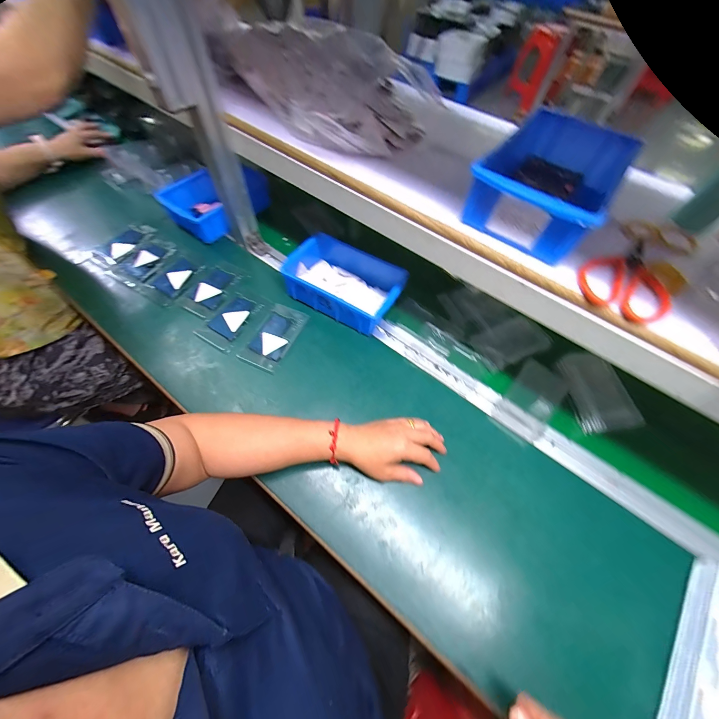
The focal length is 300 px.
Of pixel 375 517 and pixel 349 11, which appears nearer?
pixel 375 517

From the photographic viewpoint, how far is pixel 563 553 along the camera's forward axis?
1.322 feet

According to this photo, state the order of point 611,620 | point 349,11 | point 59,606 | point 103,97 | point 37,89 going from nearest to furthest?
point 59,606
point 611,620
point 37,89
point 349,11
point 103,97

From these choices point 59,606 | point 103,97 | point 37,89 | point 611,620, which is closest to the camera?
point 59,606

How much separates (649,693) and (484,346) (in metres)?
0.457

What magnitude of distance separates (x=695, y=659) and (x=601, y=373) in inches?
13.62

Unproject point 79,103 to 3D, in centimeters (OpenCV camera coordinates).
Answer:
(-80.4, -73.5, 86.9)

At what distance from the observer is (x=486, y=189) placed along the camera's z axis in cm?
31.5

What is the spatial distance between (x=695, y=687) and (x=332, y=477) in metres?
0.441

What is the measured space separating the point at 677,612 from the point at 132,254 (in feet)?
3.371

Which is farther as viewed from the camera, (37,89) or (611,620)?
(37,89)

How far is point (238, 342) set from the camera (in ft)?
1.737

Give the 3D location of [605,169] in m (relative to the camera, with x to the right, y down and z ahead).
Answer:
(0.306, -0.237, 0.377)

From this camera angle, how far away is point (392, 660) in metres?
0.422

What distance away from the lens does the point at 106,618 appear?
156 millimetres

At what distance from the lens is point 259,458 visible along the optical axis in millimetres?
389

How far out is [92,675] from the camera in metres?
0.149

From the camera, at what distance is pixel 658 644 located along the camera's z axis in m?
0.356

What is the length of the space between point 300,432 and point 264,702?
24.6cm

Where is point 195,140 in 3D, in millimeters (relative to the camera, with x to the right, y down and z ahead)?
(-383, -511, 706)

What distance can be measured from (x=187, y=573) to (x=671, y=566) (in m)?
0.578

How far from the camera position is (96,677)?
150 mm
